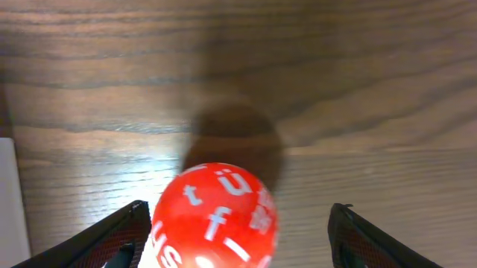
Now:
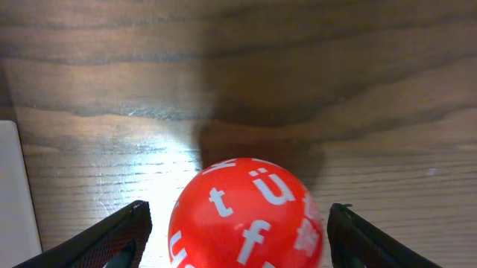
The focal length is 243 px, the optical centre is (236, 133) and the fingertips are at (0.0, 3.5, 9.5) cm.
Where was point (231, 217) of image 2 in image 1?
[200, 205]
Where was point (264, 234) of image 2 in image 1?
[225, 217]
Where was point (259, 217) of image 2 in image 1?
[222, 205]
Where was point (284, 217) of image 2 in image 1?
[242, 204]
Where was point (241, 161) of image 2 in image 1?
[210, 164]
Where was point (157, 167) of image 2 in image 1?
[141, 175]
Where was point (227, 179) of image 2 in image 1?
[198, 178]
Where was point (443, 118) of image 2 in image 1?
[373, 127]
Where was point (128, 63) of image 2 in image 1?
[115, 87]
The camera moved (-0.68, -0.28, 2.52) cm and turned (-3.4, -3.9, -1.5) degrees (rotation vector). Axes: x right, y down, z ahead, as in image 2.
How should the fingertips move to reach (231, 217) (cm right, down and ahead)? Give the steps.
In image 1: (200, 205)
Lens distortion: small
Without the rotation = (200, 205) rotated by (3.4, 3.9, 1.5) degrees = (216, 188)
Disparity in y = 188 - 217 = -29 px
Pixels from centre = 188 - 133 = 55 px
Depth = (focal length · move down - pixels from centre · move ahead) / disparity = (243 · (-0.28) - 55 · 2.52) / (-29) = (-68.04 - 138.6) / (-29) = -206.64 / (-29) = 7.1 cm
Right of the camera = (x - centre x) · depth / focal length = (231 - 236) · 7.1 / 243 = -0.1 cm
Down from the camera = (y - centre y) · depth / focal length = (217 - 133) · 7.1 / 243 = 2.5 cm
Offset = (right, down, depth) - fingertips = (-0.1, 2.5, 7.1) - (0.0, 3.5, 9.5) = (-0.1, -1.0, -2.4) cm
Between the fingers? no
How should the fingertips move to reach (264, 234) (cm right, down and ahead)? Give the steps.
In image 1: (225, 217)
Lens distortion: small
Without the rotation = (225, 217) rotated by (3.4, 3.9, 1.5) degrees = (240, 201)
Disparity in y = 201 - 234 = -33 px
Pixels from centre = 201 - 133 = 68 px
Depth = (focal length · move down - pixels from centre · move ahead) / disparity = (243 · (-0.28) - 68 · 2.52) / (-33) = (-68.04 - 171.36) / (-33) = -239.4 / (-33) = 7.3 cm
Right of the camera = (x - centre x) · depth / focal length = (264 - 236) · 7.3 / 243 = 0.8 cm
Down from the camera = (y - centre y) · depth / focal length = (234 - 133) · 7.3 / 243 = 3.0 cm
Offset = (right, down, depth) - fingertips = (0.8, 3.0, 7.3) - (0.0, 3.5, 9.5) = (0.8, -0.5, -2.2) cm
Between the fingers? maybe
